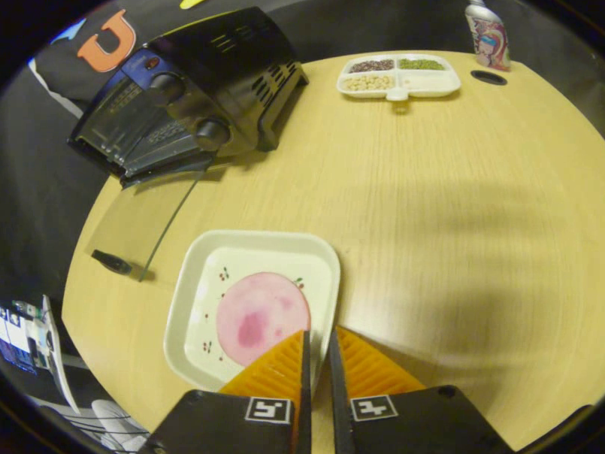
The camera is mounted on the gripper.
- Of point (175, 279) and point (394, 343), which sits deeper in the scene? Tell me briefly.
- Comparing how far point (175, 279) and point (394, 343) are from the camera, the farther is point (175, 279).
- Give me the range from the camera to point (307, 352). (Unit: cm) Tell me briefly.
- Measured from the camera, point (307, 352) is 10.8cm away.
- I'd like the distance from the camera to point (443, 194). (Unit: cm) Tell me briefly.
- The range from the camera to point (443, 194) is 16.1cm.
